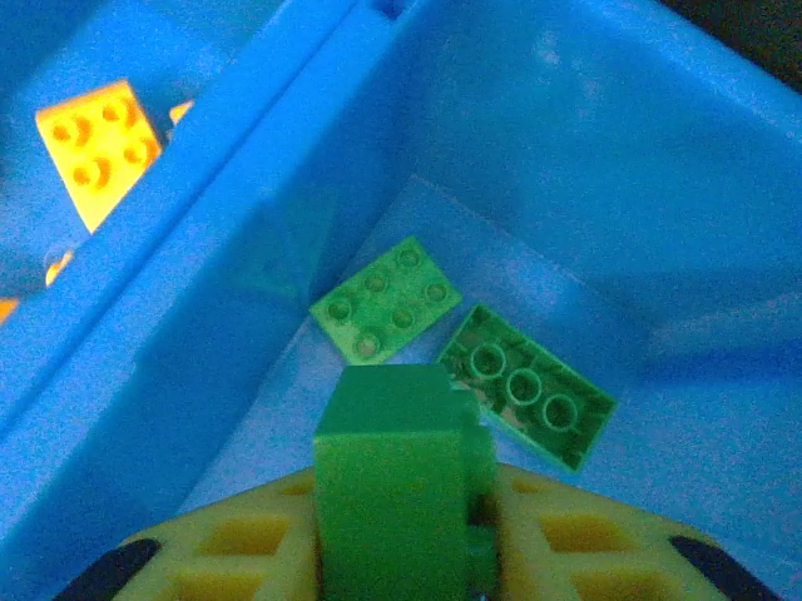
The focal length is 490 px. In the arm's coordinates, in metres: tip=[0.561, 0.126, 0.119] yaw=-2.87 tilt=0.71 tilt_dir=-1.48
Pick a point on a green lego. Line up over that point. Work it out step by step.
Green lego: pixel (405, 457)
Going straight down, the gripper lands at: (410, 487)
Offset right in the picture ~ -0.005 m
Offset up in the picture ~ 0.007 m
Picture right, in the arm's axes = (cos(yaw), sin(yaw)) = (cos(-2.87), sin(-2.87)) = (-0.963, -0.268)
Picture up, in the arm's axes = (-sin(yaw), cos(yaw)) = (0.268, -0.963)
Move = offset right * picture right + offset up * picture up = -0.005 * (-0.963, -0.268) + 0.007 * (0.268, -0.963) = (0.007, -0.005) m
Goal = tip + move = (0.561, 0.126) + (0.007, -0.005) = (0.568, 0.121) m
Distance to move = sqrt(0.007**2 + (-0.005)**2) = 0.009 m
Lined up to begin with (within 0.02 m)? 0.009 < 0.02, so yes
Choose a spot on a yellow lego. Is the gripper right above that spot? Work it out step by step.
Yellow lego: pixel (98, 137)
Going straight down, the gripper lands at: (410, 487)
Offset right in the picture ~ -0.095 m
Offset up in the picture ~ 0.104 m
Picture right, in the arm's axes = (cos(yaw), sin(yaw)) = (cos(-2.87), sin(-2.87)) = (-0.963, -0.268)
Picture up, in the arm's axes = (-sin(yaw), cos(yaw)) = (0.268, -0.963)
Move = offset right * picture right + offset up * picture up = -0.095 * (-0.963, -0.268) + 0.104 * (0.268, -0.963) = (0.119, -0.075) m
Goal = tip + move = (0.561, 0.126) + (0.119, -0.075) = (0.680, 0.051) m
Distance to move = sqrt(0.119**2 + (-0.075)**2) = 0.141 m
Lined up (within 0.02 m)? 0.141 >= 0.02, so no
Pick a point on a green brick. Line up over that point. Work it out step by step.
Green brick: pixel (377, 312)
Going straight down, the gripper lands at: (410, 487)
Offset right in the picture ~ 0.001 m
Offset up in the picture ~ 0.051 m
Picture right, in the arm's axes = (cos(yaw), sin(yaw)) = (cos(-2.87), sin(-2.87)) = (-0.963, -0.268)
Picture up, in the arm's axes = (-sin(yaw), cos(yaw)) = (0.268, -0.963)
Move = offset right * picture right + offset up * picture up = 0.001 * (-0.963, -0.268) + 0.051 * (0.268, -0.963) = (0.013, -0.049) m
Goal = tip + move = (0.561, 0.126) + (0.013, -0.049) = (0.574, 0.077) m
Distance to move = sqrt(0.013**2 + (-0.049)**2) = 0.051 m
Lined up to begin with (within 0.02 m)? 0.051 >= 0.02, so no
